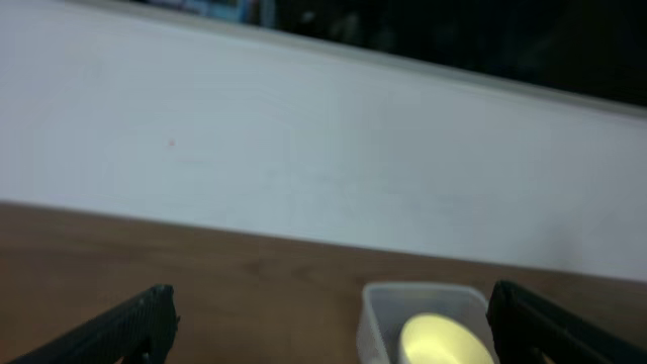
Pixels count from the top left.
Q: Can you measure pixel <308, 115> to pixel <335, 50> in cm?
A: Approximately 11.3 centimeters
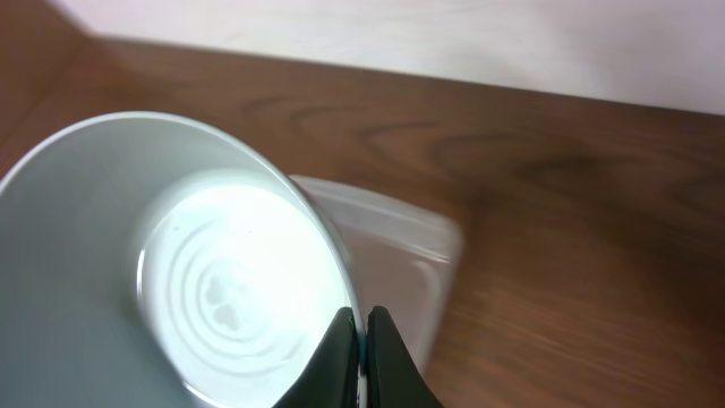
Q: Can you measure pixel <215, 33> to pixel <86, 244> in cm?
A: Approximately 53.7 centimeters
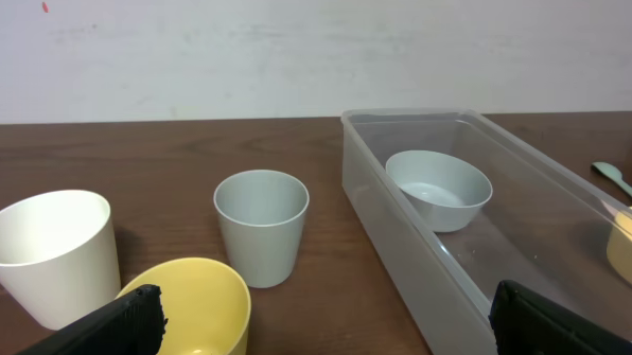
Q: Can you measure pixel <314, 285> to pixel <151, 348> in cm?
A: Approximately 23.6 centimeters
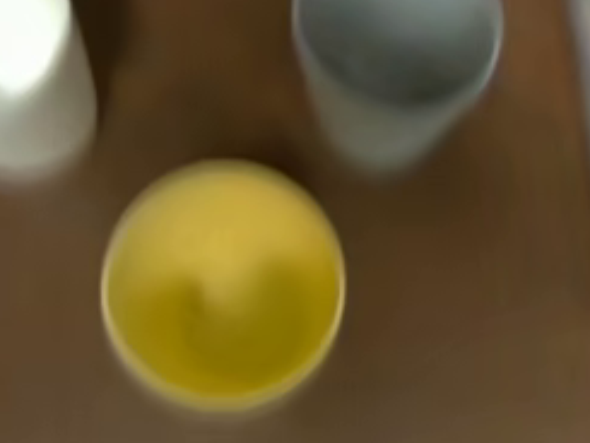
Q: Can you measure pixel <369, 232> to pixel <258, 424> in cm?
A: Approximately 9.7 centimeters
